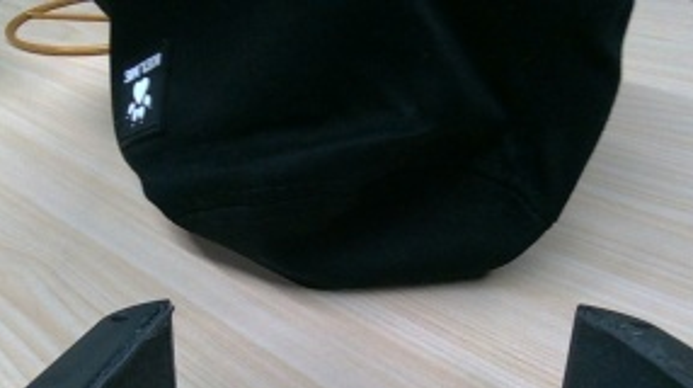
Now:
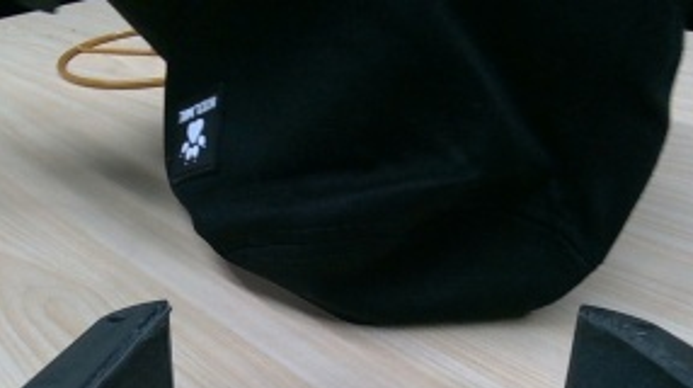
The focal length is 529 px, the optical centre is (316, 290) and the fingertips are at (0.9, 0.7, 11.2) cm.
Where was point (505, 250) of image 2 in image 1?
[460, 210]
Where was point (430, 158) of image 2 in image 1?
[379, 113]
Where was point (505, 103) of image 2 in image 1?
[454, 54]
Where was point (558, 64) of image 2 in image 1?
[507, 14]
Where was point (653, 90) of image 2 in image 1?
[604, 40]
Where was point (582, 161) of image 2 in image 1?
[532, 115]
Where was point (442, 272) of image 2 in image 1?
[398, 234]
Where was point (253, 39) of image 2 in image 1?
out of view
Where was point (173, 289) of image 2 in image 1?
[126, 259]
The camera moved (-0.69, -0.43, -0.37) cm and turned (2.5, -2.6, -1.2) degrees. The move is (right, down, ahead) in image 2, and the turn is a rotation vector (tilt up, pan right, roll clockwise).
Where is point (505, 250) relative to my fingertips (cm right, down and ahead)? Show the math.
Match in image 1: (460, 210)
Lens distortion: small
With the camera's turn undone = (460, 210) rotated by (-2.5, 2.6, 1.2) degrees = (487, 236)
Disparity in x = 487 - 505 = -18 px
Pixels from centre = 487 - 316 = 171 px
Depth = (focal length * move right - pixels from centre * move ahead) / disparity = (529 * (-0.69) - 171 * (-0.37)) / (-18) = (-365.01 - (-63.27)) / (-18) = -301.74 / (-18) = 16.8 cm
Right of the camera = (x - centre x) * depth / focal length = (505 - 316) * 16.8 / 529 = 6.0 cm
Down from the camera = (y - centre y) * depth / focal length = (250 - 290) * 16.8 / 529 = -1.3 cm
From the fingertips = (right, down, depth) - fingertips = (6.0, -1.3, 16.8) - (0.9, 0.7, 11.2) = (5.1, -2.0, 5.6) cm
Is that point where the fingertips would close? no
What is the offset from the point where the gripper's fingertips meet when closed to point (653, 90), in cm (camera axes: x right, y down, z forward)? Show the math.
Match in image 1: (604, 40)
Lens distortion: small
With the camera's turn undone = (604, 40) rotated by (-2.5, 2.6, 1.2) degrees = (635, 68)
Disparity in y = 68 - 90 = -22 px
Pixels from centre = 68 - 290 = -222 px
Depth = (focal length * move down - pixels from centre * move ahead) / disparity = (529 * (-0.43) - (-222) * (-0.37)) / (-22) = (-227.47 - 82.14) / (-22) = -309.61 / (-22) = 14.1 cm
Right of the camera = (x - centre x) * depth / focal length = (653 - 316) * 14.1 / 529 = 9.0 cm
Down from the camera = (y - centre y) * depth / focal length = (90 - 290) * 14.1 / 529 = -5.3 cm
From the fingertips = (right, down, depth) - fingertips = (9.0, -5.3, 14.1) - (0.9, 0.7, 11.2) = (8.1, -6.0, 2.9) cm
Is that point where the fingertips would close? no
